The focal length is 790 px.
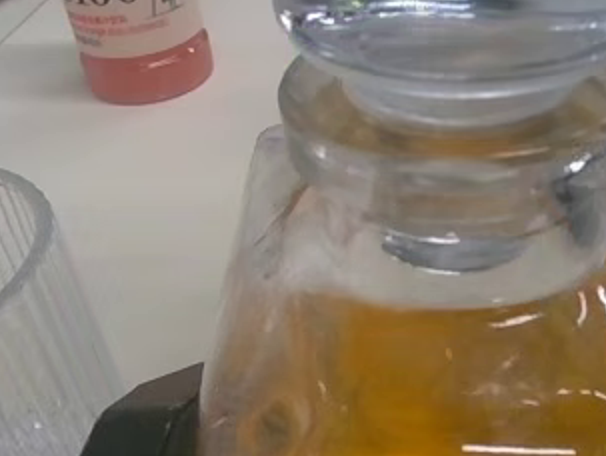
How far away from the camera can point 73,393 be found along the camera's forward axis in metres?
0.146

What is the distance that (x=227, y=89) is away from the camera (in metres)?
0.388

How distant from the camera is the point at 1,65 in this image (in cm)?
44.4

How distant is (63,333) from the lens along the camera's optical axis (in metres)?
0.143

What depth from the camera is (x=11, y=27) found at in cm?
48.5

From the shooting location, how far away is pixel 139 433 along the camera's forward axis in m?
0.071

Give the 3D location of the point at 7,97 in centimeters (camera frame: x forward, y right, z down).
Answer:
(41.1, -14.6, -6.4)

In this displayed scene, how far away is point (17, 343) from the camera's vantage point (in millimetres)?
131

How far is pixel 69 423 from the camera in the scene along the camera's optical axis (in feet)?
0.477

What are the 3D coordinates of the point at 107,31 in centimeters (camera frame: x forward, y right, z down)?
(37.2, -8.8, -8.8)

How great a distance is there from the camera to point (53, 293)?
13.9 centimetres
